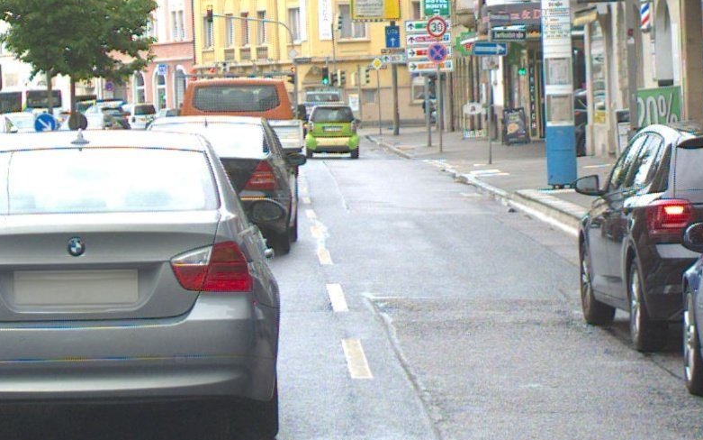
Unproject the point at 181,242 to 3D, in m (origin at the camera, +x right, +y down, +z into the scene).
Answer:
(-0.70, 0.09, 12.69)

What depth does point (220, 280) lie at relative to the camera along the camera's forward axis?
41.6ft

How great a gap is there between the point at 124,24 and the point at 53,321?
46.9m

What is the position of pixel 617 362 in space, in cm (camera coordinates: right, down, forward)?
(157, 84, 1840)

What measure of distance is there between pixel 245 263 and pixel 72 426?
995 mm

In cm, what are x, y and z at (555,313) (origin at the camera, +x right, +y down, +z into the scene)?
(151, 69, 2295)

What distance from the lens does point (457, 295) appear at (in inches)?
964

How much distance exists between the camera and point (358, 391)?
52.8ft

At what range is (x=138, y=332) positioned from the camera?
1262 centimetres

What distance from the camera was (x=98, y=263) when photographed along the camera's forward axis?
12648 mm

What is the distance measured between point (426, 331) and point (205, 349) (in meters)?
7.94

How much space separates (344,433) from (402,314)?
8.41m

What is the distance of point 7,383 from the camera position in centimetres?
1258

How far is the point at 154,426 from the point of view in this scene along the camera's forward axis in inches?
498

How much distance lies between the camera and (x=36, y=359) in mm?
12559

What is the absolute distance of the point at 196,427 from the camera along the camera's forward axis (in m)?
12.7

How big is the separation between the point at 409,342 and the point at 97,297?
7104 millimetres
